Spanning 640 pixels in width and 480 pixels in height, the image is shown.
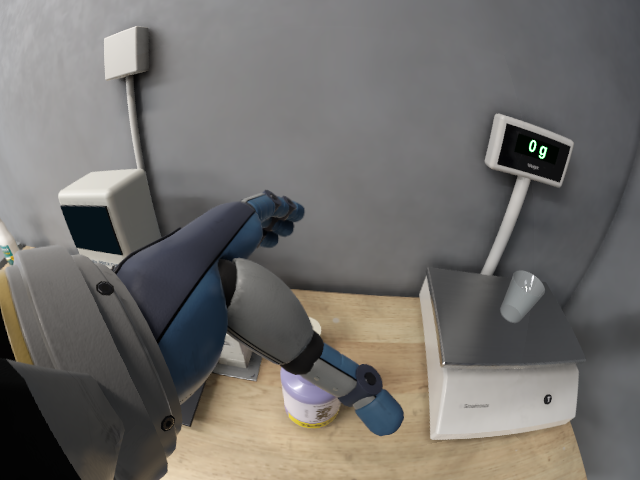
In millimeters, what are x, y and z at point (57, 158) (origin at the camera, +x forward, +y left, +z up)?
(470, 709, 220)

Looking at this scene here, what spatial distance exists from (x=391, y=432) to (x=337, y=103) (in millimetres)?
437

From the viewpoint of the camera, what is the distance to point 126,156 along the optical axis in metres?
0.470

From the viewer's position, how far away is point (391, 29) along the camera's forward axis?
1.079 feet

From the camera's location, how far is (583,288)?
55.1cm

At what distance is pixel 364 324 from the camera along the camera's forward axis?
20.59 inches

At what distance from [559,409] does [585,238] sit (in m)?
0.478

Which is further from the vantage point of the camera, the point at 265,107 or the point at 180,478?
the point at 265,107

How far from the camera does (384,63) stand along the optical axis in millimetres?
362

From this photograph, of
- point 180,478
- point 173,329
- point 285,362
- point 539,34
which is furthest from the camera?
point 539,34

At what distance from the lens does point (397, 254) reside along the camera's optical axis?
1.831 ft

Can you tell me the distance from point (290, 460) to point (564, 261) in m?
0.790

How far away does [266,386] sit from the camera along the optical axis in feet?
1.306

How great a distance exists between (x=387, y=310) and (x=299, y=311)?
50.8 centimetres

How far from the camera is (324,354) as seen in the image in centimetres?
9.3

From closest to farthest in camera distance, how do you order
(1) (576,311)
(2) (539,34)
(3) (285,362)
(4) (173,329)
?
(4) (173,329) < (3) (285,362) < (2) (539,34) < (1) (576,311)

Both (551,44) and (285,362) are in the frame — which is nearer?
(285,362)

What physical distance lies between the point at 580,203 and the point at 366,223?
1.800ft

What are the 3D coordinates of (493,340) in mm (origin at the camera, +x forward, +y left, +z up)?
(358, -279, -162)

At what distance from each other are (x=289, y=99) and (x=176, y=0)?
0.298 m

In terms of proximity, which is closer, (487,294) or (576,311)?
(487,294)

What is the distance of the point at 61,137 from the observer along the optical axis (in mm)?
438

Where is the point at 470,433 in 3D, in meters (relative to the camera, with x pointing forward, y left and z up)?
(0.287, -0.221, -0.284)
